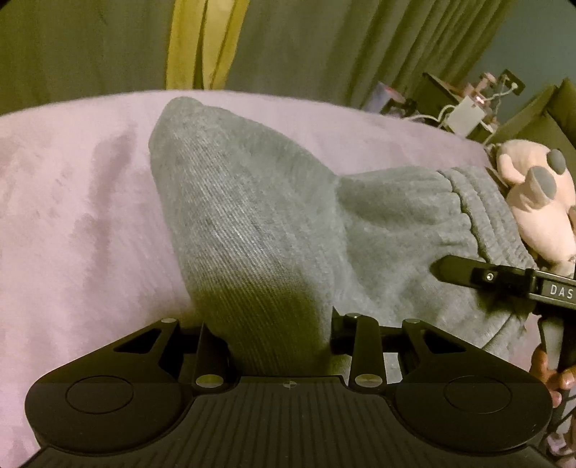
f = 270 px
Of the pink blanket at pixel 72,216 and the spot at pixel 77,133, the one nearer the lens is the pink blanket at pixel 72,216.
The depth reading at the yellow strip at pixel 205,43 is 75 cm.
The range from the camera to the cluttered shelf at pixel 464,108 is 93 cm.
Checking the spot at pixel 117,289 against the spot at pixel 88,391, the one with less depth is the spot at pixel 88,391.
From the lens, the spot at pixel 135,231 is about 21 cm away.
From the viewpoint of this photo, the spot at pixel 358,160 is 43 cm away.
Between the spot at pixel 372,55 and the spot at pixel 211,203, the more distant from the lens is the spot at pixel 372,55.
